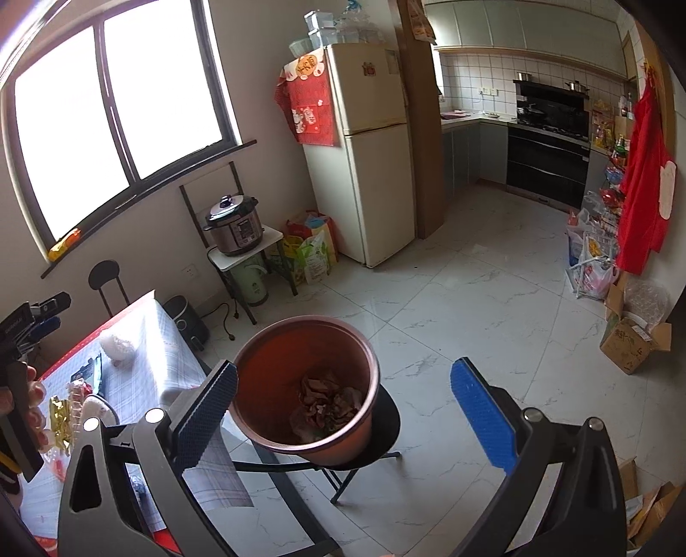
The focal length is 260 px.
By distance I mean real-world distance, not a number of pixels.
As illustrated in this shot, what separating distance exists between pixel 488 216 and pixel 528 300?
1.048m

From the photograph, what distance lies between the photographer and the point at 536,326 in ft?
3.668

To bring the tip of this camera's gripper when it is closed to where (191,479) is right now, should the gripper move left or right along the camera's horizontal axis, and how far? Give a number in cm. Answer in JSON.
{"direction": "left", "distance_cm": 19.4}

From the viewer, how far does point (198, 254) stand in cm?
148.9

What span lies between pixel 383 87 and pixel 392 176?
1.792ft

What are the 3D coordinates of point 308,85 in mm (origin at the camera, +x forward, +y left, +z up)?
(1125, 182, 1085)

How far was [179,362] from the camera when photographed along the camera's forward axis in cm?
42.9

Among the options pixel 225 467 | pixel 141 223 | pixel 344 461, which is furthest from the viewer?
pixel 141 223

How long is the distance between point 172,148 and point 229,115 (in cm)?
41.3

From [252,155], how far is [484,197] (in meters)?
2.178

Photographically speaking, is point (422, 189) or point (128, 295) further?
point (422, 189)

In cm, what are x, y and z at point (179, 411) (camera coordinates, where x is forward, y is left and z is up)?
(6.9, 5.5, -4.3)

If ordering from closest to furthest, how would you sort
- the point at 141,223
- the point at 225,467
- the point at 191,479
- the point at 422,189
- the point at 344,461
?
1. the point at 191,479
2. the point at 225,467
3. the point at 344,461
4. the point at 141,223
5. the point at 422,189

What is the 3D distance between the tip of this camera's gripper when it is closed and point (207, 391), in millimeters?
69

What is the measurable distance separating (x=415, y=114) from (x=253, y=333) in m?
1.651

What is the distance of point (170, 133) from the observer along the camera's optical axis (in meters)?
1.161

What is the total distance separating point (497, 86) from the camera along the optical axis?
202.0cm

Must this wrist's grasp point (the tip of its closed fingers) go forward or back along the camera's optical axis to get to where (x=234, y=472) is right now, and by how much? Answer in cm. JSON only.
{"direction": "forward", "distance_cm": 17.6}

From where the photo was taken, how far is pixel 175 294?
57.85 inches

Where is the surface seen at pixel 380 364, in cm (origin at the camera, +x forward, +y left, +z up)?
(117.6, -18.2, -36.7)

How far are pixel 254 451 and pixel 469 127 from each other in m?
3.092

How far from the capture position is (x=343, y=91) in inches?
39.92

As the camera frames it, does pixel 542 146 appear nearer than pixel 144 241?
No

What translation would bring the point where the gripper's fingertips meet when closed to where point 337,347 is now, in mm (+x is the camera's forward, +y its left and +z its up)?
(371, 9, -84)

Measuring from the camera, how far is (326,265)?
1.713 m

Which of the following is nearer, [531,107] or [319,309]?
[319,309]

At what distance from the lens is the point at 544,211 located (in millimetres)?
1965
